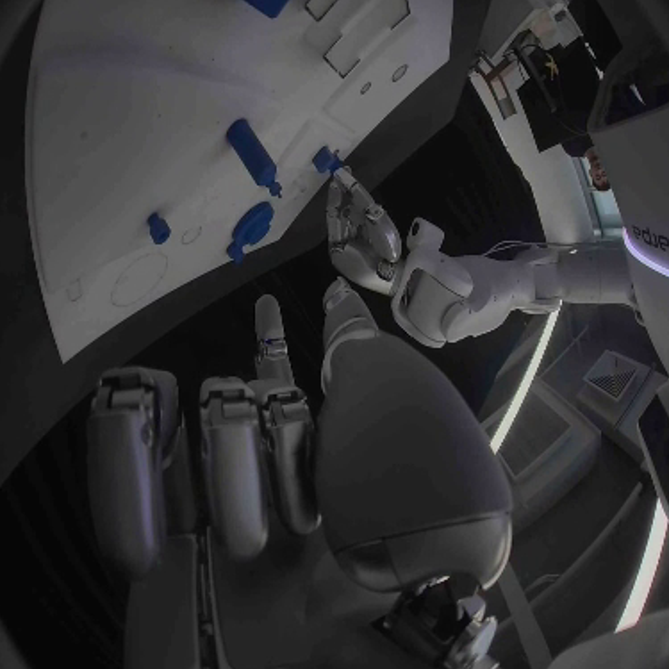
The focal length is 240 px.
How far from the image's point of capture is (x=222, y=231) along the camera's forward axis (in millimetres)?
253

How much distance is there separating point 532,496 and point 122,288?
2587 millimetres

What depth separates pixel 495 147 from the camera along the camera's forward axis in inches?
49.79

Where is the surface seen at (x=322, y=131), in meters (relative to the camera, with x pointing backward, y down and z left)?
(-0.225, -0.176, 0.012)

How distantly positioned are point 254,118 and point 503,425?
1.91m

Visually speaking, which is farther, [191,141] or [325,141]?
[325,141]

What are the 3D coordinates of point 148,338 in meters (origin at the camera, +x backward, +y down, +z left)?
(-0.298, 0.000, 0.281)

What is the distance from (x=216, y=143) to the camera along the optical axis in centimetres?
12.6

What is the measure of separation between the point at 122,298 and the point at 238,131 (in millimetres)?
167

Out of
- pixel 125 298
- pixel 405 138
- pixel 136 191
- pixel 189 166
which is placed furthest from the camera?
pixel 405 138

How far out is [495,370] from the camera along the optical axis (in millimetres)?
1243

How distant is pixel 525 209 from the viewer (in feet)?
4.36

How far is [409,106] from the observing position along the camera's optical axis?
327mm

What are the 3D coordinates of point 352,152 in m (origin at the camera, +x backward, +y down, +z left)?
(-0.355, -0.240, -0.030)

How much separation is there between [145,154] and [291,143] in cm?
15.8

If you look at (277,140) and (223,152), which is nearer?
(223,152)

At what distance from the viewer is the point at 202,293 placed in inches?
14.14

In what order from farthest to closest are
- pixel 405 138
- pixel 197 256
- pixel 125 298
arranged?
pixel 405 138, pixel 197 256, pixel 125 298

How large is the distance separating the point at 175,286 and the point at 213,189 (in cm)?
13.8

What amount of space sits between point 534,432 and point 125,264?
8.836 feet

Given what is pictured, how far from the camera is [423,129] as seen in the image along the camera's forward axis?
1.632 ft

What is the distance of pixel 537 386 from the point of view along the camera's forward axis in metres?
2.04

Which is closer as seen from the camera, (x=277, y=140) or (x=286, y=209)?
(x=277, y=140)
